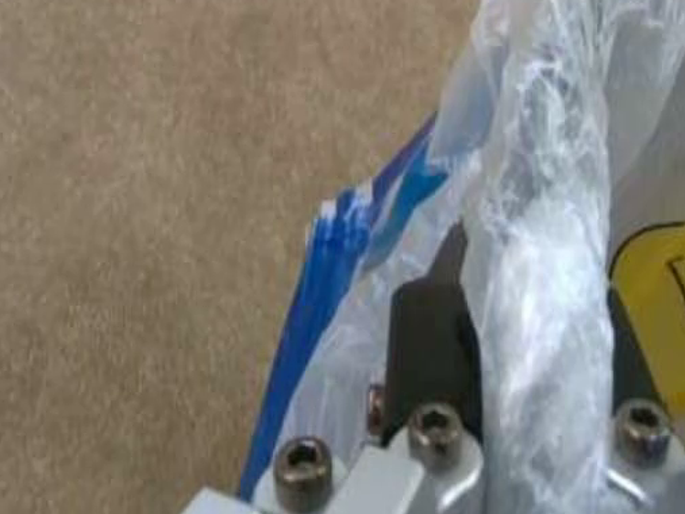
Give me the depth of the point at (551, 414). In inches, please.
3.6 inches
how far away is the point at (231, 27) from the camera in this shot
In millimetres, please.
584 millimetres
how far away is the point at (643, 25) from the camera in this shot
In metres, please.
0.132 metres
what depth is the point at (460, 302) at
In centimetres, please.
11.6 centimetres
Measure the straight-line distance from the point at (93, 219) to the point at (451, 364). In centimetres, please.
42.5 centimetres
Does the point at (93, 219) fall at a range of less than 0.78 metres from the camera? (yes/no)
yes
